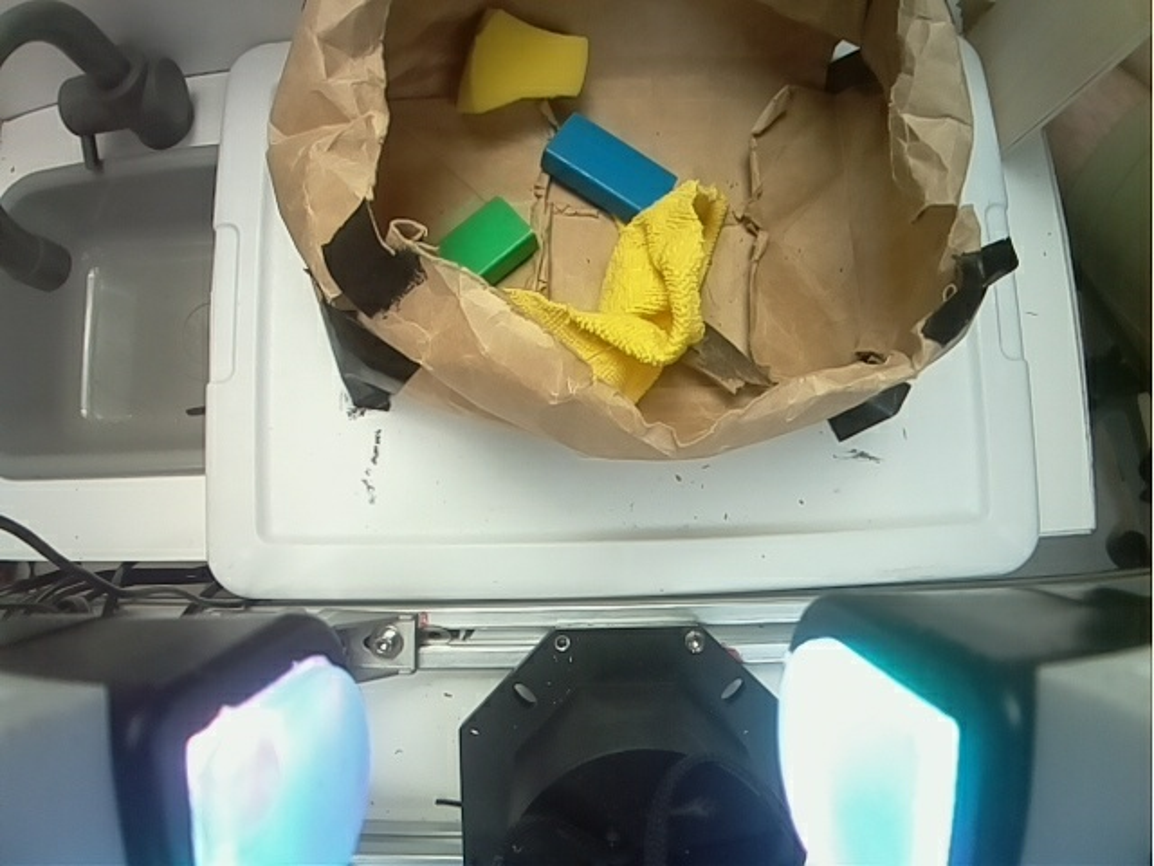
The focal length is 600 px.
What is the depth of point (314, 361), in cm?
29.6
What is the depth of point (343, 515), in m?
0.290
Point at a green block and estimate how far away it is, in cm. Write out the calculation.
Location: (494, 242)
Opposite edges: (467, 218), (510, 272)
Size in pixels = sqrt((510 - 467)^2 + (272 - 218)^2) = 69 px
Actual size: about 3.3 cm
Depth = focal length * actual size / size in pixels = 600 * 3.3 / 69 = 28.7 cm
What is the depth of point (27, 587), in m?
0.299
